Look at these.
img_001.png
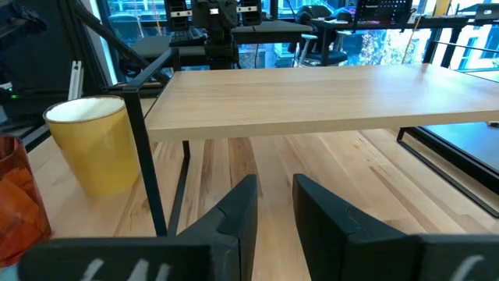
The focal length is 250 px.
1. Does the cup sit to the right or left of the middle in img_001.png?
left
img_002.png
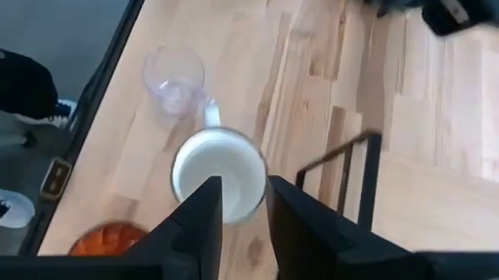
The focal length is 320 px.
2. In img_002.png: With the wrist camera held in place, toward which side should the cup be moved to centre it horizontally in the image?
right
